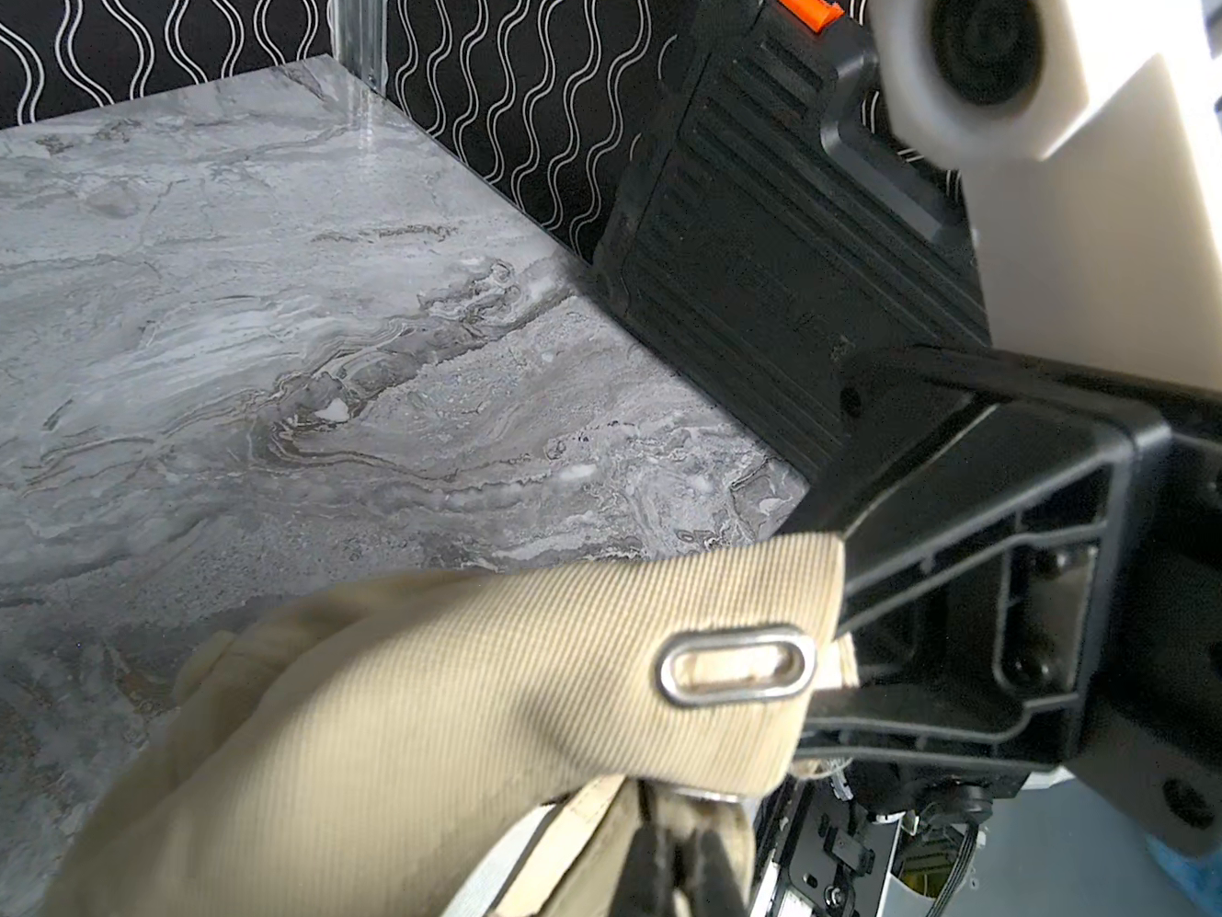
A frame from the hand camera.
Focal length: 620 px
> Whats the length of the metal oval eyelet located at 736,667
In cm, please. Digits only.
2.4
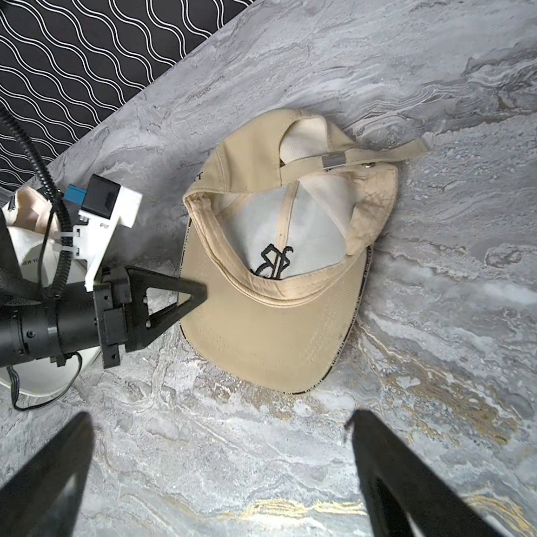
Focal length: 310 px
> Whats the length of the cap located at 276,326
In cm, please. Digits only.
26.3
